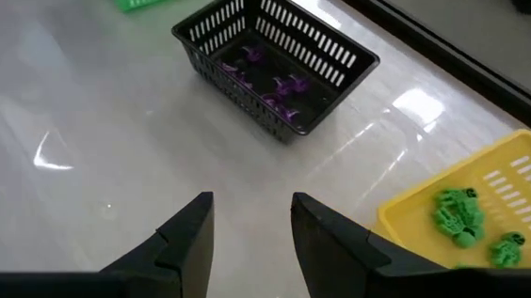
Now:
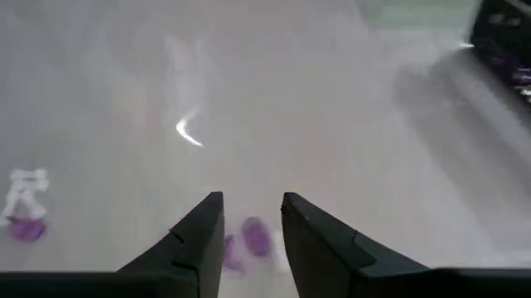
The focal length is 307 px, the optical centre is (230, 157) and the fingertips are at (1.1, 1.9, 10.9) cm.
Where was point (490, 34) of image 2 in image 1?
[206, 57]
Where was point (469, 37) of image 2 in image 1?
[193, 65]
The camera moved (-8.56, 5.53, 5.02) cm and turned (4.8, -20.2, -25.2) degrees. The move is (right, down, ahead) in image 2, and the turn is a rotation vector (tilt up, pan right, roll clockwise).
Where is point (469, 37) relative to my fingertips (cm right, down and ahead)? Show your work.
In image 1: (193, 65)
Lens distortion: small
With the camera's turn undone = (193, 65) rotated by (-4.8, 20.2, 25.2) degrees = (338, 106)
Parallax in x = 338 - 469 = -131 px
Pixels from centre = 338 - 230 = 108 px
Depth = (focal length * move right - pixels from centre * move ahead) / parallax = (307 * (-8.56) - 108 * 5.02) / (-131) = (-2627.92 - 542.16) / (-131) = -3170.08 / (-131) = 24.2 cm
Right of the camera: about 19.1 cm
Down from the camera: about -9.6 cm
Offset = (right, down, depth) - fingertips = (19.1, -9.6, 24.2) - (1.1, 1.9, 10.9) = (18.0, -11.5, 13.3) cm
Between the fingers? no
